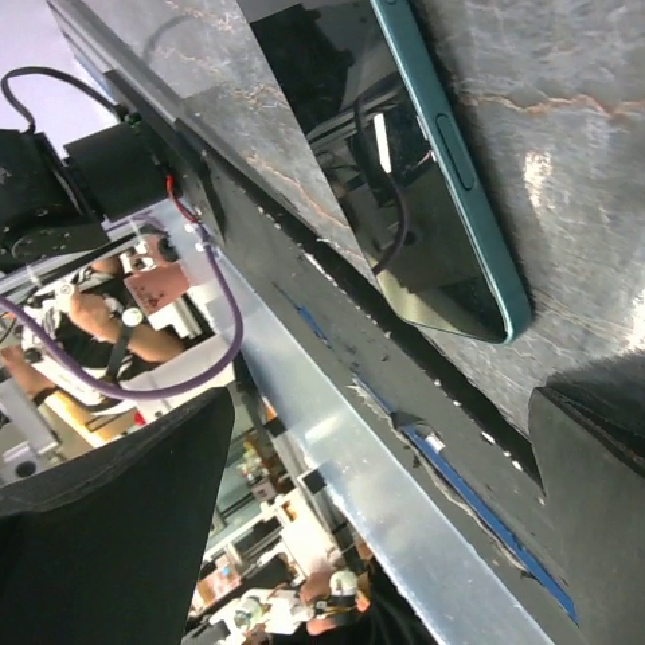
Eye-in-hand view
At what distance from the camera does the phone appear?
Answer:
5.0 inches.
How far must the arm move sideways so the gripper is aligned with the phone?
Answer:
Left 0.3 inches.
